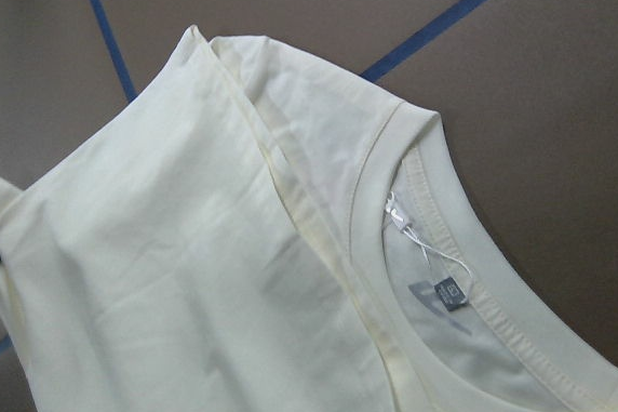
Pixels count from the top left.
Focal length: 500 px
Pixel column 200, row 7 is 0.0 centimeters above the work surface.
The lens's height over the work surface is 27.1 centimeters.
